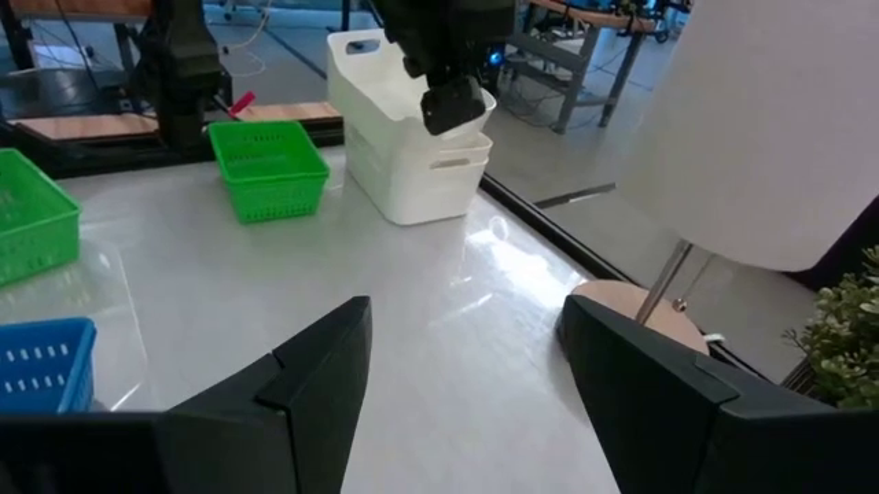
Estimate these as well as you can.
> Robot self-check: advance 9.2 cm in gripper direction; still short of the blue basket at (x=47, y=386)?
[A] No
[B] Yes
[B]
> How far do the arm's fingertips sit from the white basket at (x=419, y=185)?
[A] 62.9 cm
[B] 44.7 cm
[B]
> Whether the blue basket at (x=47, y=386) is to the gripper's right.
[A] Yes
[B] No
[B]
